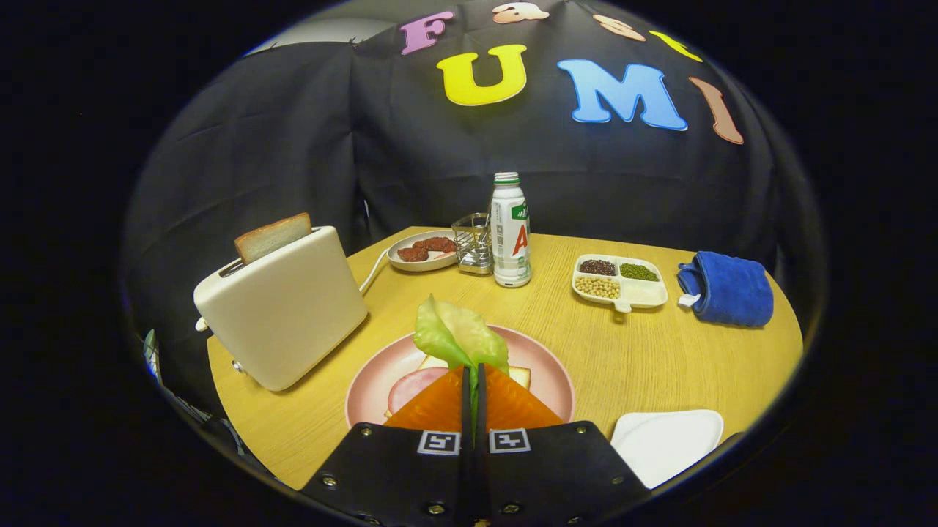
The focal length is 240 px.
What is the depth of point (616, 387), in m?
0.185
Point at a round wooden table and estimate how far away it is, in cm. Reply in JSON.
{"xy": [660, 350], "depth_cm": 21.1}
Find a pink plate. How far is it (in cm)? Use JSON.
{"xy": [546, 366], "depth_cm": 20.6}
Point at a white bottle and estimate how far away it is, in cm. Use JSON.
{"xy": [510, 230], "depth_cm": 34.0}
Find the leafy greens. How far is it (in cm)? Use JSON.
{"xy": [459, 335], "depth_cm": 15.3}
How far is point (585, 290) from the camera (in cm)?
32.6
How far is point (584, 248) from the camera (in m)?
0.502
